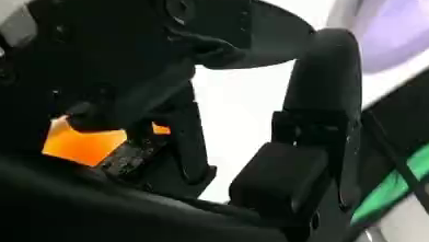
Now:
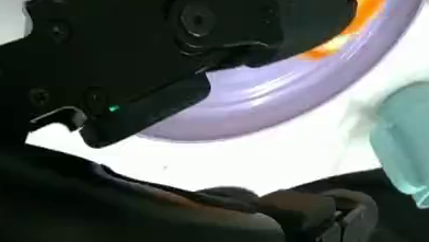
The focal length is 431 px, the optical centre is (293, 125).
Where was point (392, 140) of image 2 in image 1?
out of view
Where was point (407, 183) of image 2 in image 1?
out of view
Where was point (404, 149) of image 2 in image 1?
out of view
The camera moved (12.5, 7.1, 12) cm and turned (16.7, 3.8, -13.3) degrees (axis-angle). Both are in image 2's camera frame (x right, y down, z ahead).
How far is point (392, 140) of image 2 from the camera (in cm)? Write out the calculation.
Same point in image 1: out of view, so can't triangulate
Depth by eye ≈ 37.9 cm
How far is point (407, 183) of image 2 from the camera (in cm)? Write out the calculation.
Same point in image 1: out of view, so can't triangulate
Depth by eye ≈ 36.0 cm
